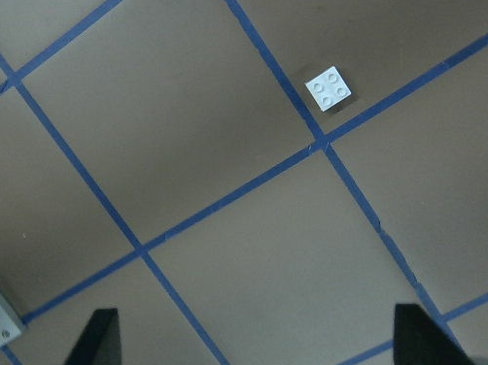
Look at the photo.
Own-frame vertical fingertip shift toward the white block at <328, 88>:
up
tool tip to the white block at <328, 88> along axis:
28.4 centimetres
the white block at <328, 88> lateral displacement from the jaws:
right by 9.0 centimetres
